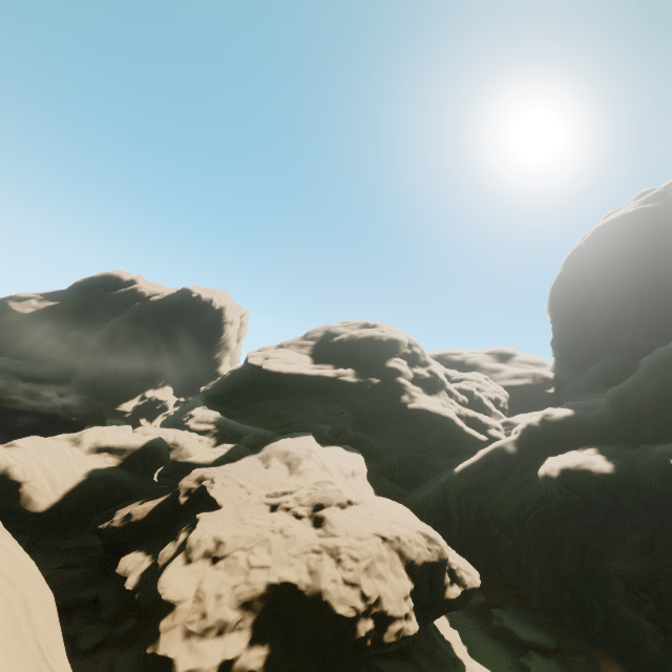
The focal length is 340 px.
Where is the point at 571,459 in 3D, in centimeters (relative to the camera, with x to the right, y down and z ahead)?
(1858, 972, 2648)

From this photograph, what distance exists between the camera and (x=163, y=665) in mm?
11133

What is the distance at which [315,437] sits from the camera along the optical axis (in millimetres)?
43219

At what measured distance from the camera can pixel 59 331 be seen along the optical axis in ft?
195

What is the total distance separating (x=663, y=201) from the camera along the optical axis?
153ft

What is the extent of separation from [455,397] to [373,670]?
36.1 m

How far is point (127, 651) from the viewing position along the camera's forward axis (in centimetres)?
1232

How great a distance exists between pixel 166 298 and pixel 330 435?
41174 mm

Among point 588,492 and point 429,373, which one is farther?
point 429,373

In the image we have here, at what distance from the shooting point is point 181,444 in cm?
5109

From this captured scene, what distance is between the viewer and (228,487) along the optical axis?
19531 mm

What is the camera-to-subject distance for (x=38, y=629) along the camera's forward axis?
4621mm

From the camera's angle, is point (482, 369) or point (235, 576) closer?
point (235, 576)

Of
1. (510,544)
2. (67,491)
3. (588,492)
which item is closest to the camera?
(588,492)

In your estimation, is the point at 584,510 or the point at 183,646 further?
the point at 584,510

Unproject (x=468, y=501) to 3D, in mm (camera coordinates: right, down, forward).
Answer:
(12594, 15681, 31859)

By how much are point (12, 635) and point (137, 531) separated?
17.6 m

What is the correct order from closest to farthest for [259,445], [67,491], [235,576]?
[235,576] < [67,491] < [259,445]

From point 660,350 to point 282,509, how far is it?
36.6 metres

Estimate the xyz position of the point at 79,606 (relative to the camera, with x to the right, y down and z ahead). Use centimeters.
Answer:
(-1234, 1300, 1616)

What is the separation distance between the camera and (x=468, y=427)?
41.6 m

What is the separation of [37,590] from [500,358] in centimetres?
8562

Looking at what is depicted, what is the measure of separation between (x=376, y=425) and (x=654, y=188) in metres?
62.0
